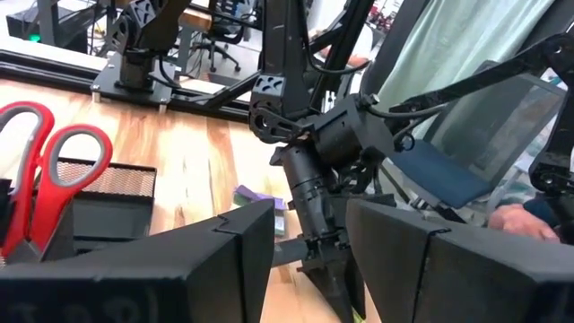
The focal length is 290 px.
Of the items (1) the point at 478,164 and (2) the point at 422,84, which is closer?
(1) the point at 478,164

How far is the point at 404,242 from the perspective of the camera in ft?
0.235

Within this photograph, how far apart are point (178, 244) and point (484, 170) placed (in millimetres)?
1987

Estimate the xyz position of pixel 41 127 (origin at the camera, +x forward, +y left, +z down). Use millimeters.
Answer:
(199, 171, -25)

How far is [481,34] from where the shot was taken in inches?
83.46

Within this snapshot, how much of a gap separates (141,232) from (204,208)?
0.273 feet

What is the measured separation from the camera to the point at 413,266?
0.224 ft

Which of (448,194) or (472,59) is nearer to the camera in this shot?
(448,194)

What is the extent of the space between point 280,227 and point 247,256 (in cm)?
32.8

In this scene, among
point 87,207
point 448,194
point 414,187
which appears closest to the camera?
point 87,207

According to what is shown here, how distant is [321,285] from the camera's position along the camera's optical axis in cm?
30.3

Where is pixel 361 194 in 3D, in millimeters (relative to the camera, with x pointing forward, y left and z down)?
(337, -85, 35)

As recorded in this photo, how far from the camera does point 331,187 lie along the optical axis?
343 mm

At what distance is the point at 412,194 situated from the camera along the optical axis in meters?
2.199

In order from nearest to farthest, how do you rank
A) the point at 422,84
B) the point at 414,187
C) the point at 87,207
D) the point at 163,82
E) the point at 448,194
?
the point at 87,207
the point at 163,82
the point at 448,194
the point at 414,187
the point at 422,84

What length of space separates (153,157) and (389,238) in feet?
1.366

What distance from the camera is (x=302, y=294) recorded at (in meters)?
0.322

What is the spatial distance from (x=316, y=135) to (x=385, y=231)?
264mm

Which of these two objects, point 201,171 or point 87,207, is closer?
point 87,207

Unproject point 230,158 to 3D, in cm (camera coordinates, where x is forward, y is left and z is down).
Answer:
(49.0, 9.8, -0.9)

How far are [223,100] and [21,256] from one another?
0.427 metres

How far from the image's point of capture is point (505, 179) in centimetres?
154.3

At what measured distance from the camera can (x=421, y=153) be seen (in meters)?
1.686
